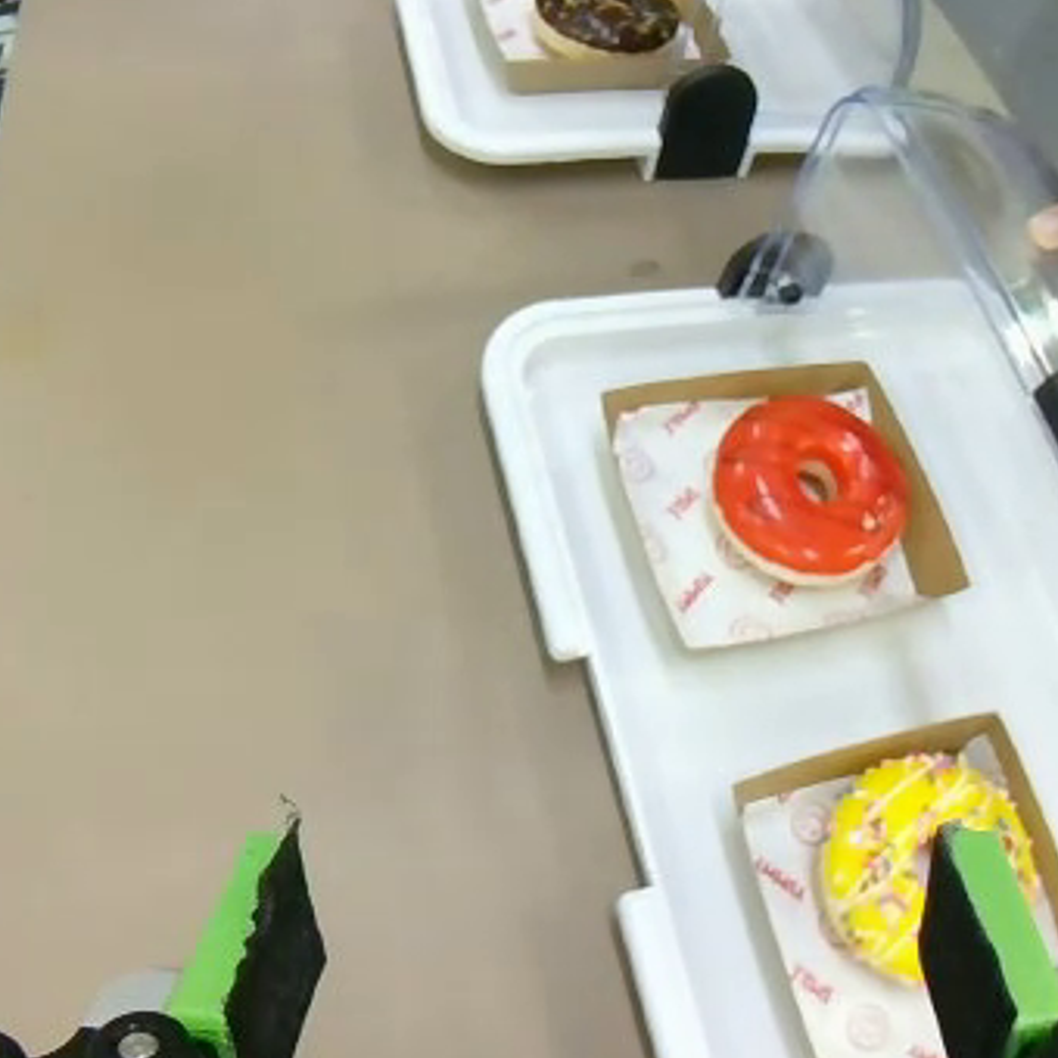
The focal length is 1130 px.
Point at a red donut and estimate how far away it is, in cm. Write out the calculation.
Pixel: (813, 502)
Edge pixels: (736, 420), (875, 559)
Apparent span = sqrt((875 - 736)**2 + (559 - 420)**2) = 197 px
Physical span ~ 8.8 cm
Distance from the camera = focal length * physical span / apparent span = 1130 * 8.8 / 197 = 50.5 cm
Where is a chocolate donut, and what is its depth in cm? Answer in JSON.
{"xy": [599, 7], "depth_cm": 64.6}
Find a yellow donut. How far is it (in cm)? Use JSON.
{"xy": [900, 801], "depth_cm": 43.1}
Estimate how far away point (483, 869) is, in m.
0.43
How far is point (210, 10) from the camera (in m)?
0.64
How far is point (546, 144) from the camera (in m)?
0.58
